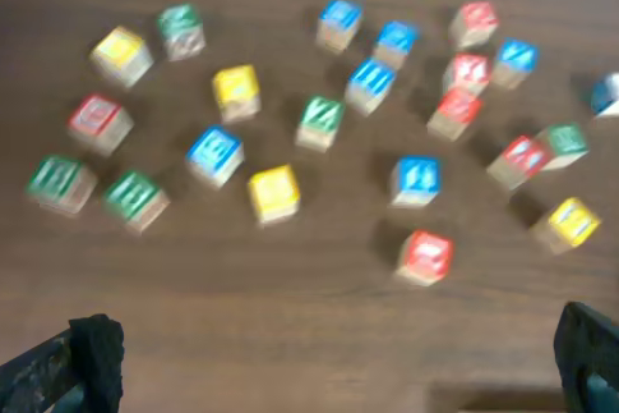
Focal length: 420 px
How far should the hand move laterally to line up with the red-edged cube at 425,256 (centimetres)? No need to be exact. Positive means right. 8
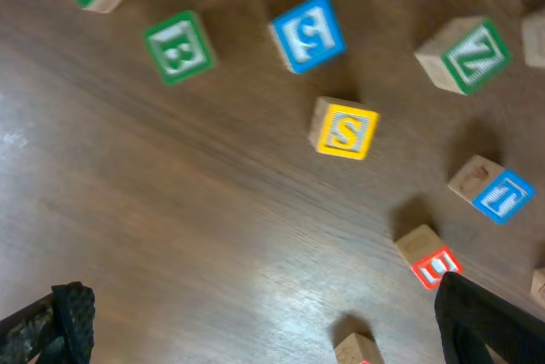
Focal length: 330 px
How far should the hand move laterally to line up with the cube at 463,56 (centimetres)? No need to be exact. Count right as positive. 12
